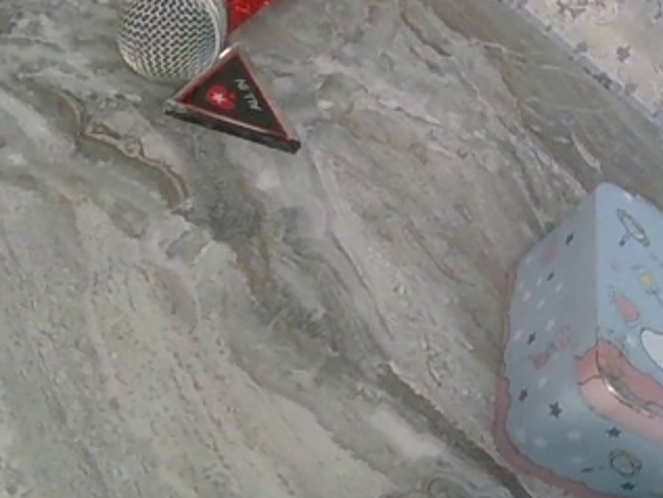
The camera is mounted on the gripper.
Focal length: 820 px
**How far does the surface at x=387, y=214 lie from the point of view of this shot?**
about 0.426 m

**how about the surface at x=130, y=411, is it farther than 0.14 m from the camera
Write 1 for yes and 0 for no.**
1

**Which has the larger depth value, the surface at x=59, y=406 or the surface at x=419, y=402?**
the surface at x=419, y=402

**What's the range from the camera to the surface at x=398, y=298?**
about 0.397 m

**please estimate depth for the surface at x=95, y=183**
about 0.349 m

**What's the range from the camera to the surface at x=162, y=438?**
about 0.301 m

